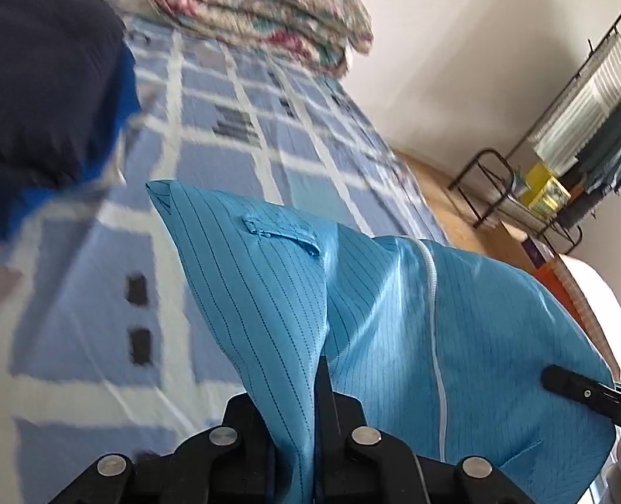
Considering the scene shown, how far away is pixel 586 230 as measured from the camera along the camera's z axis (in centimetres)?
240.8

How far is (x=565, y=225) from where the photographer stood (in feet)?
6.928

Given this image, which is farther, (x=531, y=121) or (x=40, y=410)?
(x=531, y=121)

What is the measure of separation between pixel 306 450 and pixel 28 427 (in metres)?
0.232

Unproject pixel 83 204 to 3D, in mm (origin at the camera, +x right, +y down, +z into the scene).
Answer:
(-233, -53, 317)

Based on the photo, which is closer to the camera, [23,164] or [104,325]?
[23,164]

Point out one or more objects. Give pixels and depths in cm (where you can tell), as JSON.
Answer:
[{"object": "clothes rack", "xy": [594, 138]}, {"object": "rolled floral quilt", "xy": [255, 4], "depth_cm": 84.8}, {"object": "light blue pinstriped garment", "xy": [407, 337]}]

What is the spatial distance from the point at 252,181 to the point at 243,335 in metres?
0.431

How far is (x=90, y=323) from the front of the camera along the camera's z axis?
250 mm

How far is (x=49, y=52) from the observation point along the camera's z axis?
22.7 centimetres

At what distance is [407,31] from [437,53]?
220 mm

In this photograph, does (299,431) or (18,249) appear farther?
(18,249)

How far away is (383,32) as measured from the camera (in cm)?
146.4

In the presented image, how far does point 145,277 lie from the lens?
308 millimetres

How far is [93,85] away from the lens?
0.260 m

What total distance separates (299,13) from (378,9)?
713mm

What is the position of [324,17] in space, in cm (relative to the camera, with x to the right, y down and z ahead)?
(5.0, -69.7, 90.0)

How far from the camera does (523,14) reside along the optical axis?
1407 millimetres
